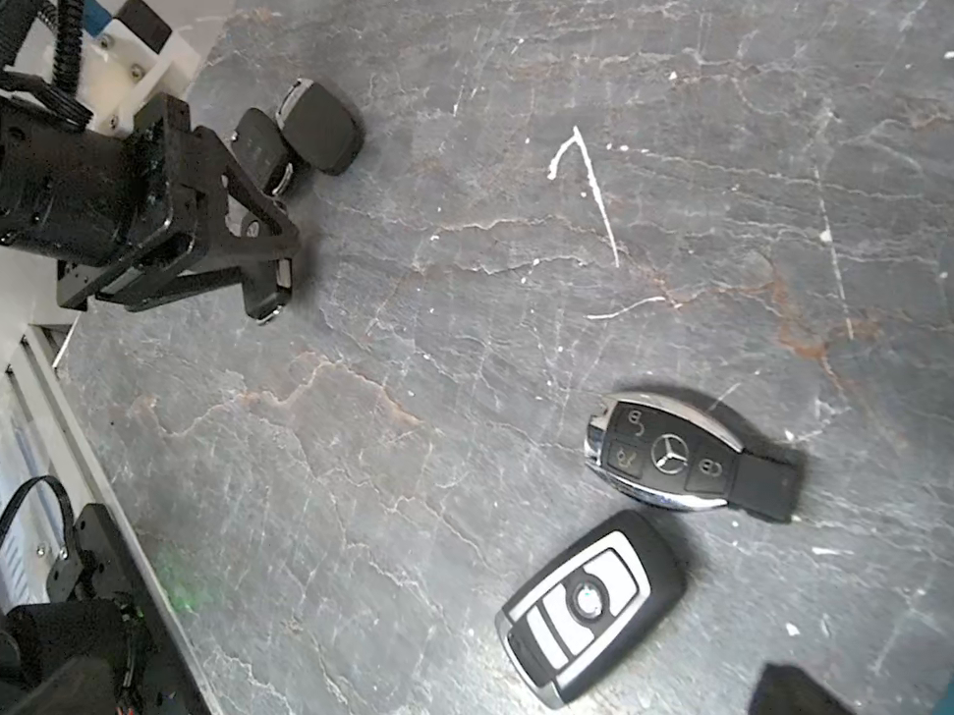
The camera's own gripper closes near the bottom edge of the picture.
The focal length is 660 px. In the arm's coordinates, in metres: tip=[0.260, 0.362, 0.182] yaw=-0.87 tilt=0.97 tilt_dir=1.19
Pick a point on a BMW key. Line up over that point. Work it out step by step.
BMW key: at (590, 608)
Where the gripper would land: (722, 625)
Offset right in the image ≈ -0.041 m
Offset up in the image ≈ 0.004 m
Image right, in the arm's axes = (cos(yaw), sin(yaw)) = (cos(-0.87), sin(-0.87)) = (0.645, -0.764)
Image up, in the arm's axes = (-sin(yaw), cos(yaw)) = (0.764, 0.645)
Move = offset right × image right + offset up × image up = -0.041 × (0.645, -0.764) + 0.004 × (0.764, 0.645) = (-0.023, 0.034) m
Goal = tip + move = (0.260, 0.362) + (-0.023, 0.034) = (0.237, 0.396) m
Distance to move = √((-0.023)² + 0.034²) = 0.041 m
Already lined up (within 0.02 m)? 0.041 ≥ 0.02, so no
